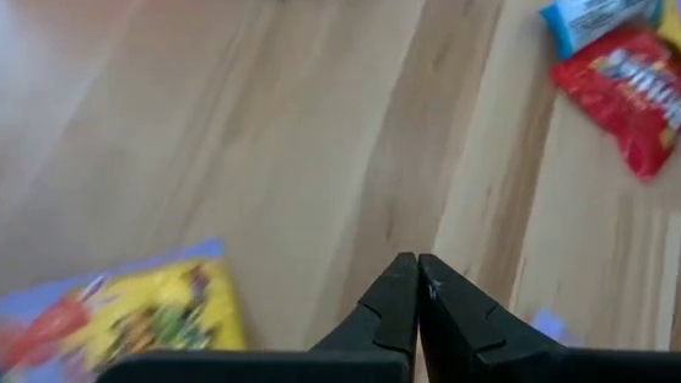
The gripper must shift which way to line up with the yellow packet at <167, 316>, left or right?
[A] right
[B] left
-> B
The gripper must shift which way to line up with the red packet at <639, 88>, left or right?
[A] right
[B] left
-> A
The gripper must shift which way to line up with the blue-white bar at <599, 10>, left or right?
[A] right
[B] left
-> A
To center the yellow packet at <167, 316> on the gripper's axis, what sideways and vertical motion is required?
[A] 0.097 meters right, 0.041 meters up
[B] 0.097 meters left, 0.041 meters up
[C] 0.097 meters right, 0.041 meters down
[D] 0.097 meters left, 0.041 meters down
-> D
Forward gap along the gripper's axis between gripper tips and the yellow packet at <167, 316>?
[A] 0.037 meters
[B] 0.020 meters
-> A
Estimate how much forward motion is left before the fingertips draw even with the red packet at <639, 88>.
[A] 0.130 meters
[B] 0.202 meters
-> A
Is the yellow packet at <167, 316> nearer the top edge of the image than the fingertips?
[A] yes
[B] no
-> B
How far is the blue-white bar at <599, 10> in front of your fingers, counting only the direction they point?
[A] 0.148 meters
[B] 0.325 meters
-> A
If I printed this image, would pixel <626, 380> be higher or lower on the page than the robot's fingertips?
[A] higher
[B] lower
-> B
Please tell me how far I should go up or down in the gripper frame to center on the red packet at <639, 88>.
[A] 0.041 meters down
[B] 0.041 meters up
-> B
